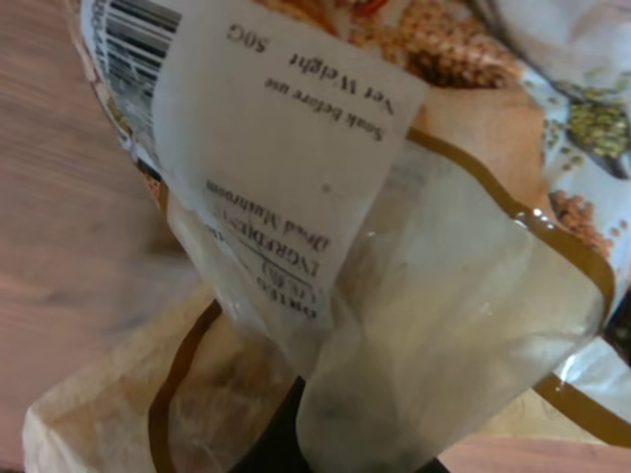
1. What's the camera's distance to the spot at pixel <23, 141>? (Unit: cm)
Approximately 16.6 centimeters.
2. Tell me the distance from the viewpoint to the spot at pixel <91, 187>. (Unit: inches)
Approximately 6.8 inches.
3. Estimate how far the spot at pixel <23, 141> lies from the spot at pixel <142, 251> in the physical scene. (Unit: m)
Approximately 0.058 meters.
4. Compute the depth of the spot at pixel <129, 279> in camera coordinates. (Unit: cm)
Approximately 19.8 centimeters.
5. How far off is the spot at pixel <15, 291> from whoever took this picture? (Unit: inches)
Approximately 8.4 inches.
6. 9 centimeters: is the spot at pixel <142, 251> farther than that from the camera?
Yes.
